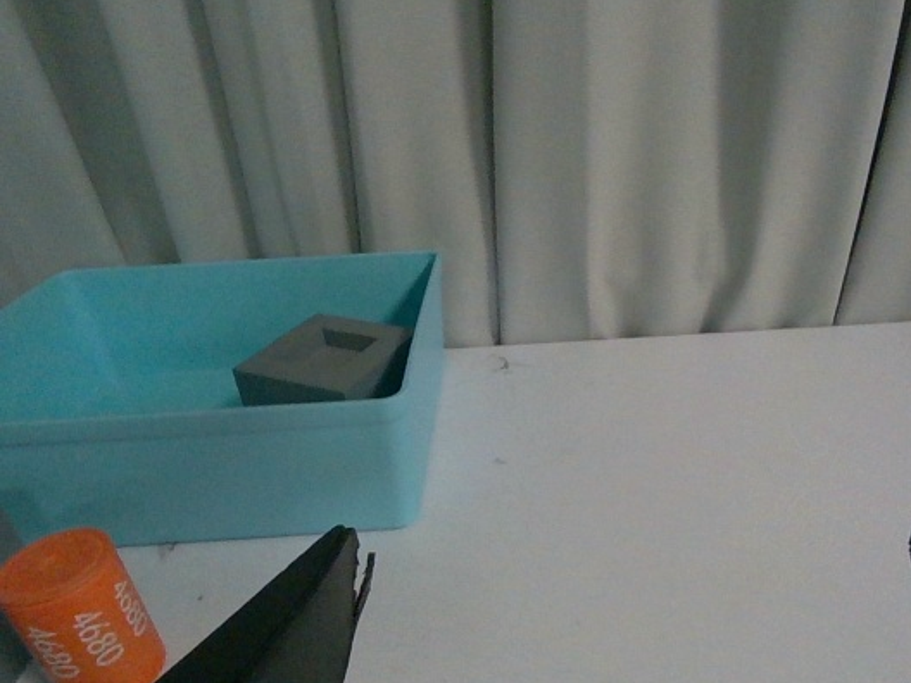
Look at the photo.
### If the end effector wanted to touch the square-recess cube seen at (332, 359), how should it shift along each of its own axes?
Left 159 mm; down 153 mm; forward 333 mm

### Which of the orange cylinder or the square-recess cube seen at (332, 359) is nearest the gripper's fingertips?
The orange cylinder

